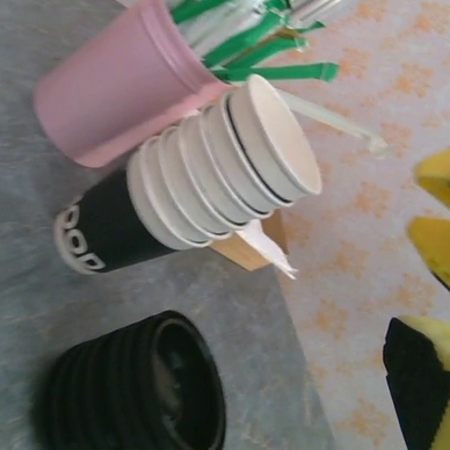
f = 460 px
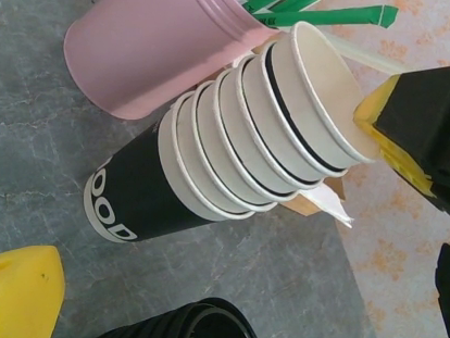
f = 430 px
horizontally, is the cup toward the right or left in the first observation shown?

left

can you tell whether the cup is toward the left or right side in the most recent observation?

right

